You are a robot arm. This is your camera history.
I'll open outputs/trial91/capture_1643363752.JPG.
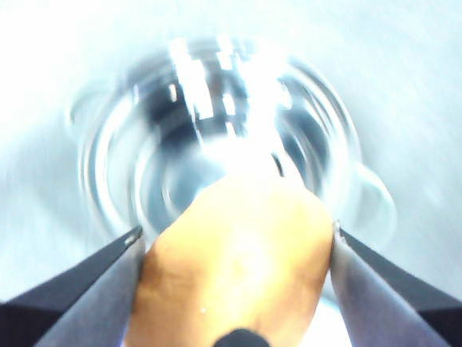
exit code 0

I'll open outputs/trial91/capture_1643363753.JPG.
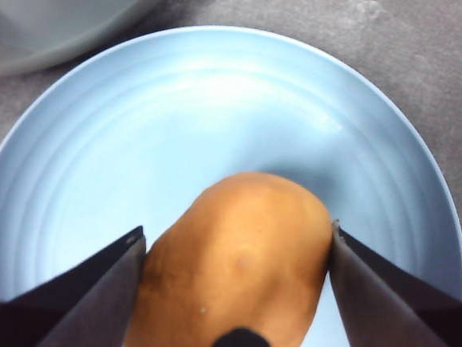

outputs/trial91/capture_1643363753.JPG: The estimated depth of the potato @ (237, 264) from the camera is 10.0 cm.
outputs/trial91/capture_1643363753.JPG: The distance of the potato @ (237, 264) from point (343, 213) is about 7.7 cm.
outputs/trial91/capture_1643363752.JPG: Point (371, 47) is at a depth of 49.6 cm.
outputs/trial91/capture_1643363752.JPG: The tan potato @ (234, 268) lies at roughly 9.7 cm from the camera.
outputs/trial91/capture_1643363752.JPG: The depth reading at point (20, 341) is 8.2 cm.
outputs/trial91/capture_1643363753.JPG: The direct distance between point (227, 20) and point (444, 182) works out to 12.6 cm.
